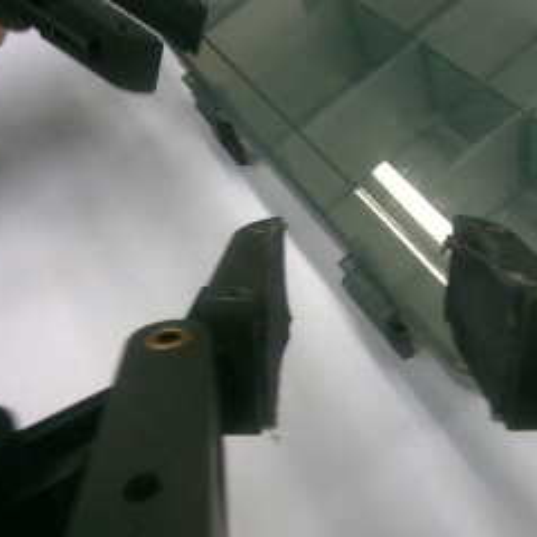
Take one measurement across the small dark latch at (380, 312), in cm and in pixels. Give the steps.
True size ≈ 3.9 cm
Edge pixels: (341, 262), (414, 355)
Size in the image = √((414 - 341)² + (355 - 262)²) = 118 px
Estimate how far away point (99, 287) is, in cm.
22.3
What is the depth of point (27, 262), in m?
0.247
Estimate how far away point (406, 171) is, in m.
0.195
